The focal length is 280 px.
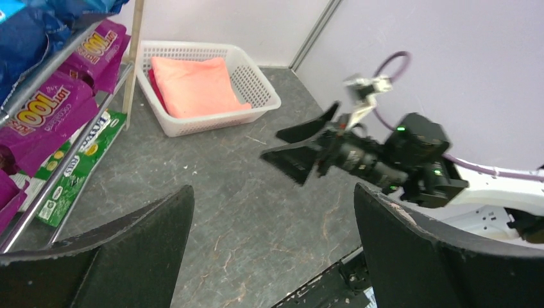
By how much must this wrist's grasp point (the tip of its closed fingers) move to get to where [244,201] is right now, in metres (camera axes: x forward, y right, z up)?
(0.510, -0.073, -0.093)

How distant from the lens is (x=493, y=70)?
69.1 cm

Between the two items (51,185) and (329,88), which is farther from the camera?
(329,88)

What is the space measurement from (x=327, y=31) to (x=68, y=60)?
89.4 centimetres

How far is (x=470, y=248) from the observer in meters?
0.066

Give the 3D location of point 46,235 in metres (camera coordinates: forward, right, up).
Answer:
(0.445, -0.373, -0.131)

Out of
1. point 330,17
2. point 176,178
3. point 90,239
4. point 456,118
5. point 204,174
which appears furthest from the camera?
point 330,17

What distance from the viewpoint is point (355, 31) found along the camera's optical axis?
0.955 m

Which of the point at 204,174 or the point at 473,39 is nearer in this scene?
the point at 204,174

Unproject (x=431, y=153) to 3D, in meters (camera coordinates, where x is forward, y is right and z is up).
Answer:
(0.361, 0.203, 0.002)

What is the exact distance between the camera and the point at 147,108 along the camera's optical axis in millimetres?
690

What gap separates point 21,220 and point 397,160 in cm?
44.7

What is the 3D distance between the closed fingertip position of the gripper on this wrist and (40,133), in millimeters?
298

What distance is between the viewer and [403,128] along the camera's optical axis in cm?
35.4

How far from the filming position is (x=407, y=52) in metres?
0.838

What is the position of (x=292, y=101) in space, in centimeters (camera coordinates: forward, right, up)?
(100.7, 5.7, 19.3)

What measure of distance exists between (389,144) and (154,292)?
34.6 cm

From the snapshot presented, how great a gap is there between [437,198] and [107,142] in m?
0.592

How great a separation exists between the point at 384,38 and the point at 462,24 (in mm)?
218

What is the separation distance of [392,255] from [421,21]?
89.6 cm

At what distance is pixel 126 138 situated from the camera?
0.612 m

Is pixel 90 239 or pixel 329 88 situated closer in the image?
pixel 90 239

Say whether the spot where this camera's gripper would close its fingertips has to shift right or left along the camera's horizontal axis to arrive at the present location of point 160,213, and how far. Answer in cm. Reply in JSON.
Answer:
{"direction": "left", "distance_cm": 4.3}

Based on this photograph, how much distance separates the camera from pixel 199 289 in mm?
503

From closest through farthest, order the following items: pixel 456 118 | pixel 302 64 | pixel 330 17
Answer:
1. pixel 456 118
2. pixel 330 17
3. pixel 302 64

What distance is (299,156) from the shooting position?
388 millimetres

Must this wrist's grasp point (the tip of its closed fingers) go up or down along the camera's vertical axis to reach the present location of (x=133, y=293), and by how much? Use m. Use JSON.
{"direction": "down", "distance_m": 0.025}
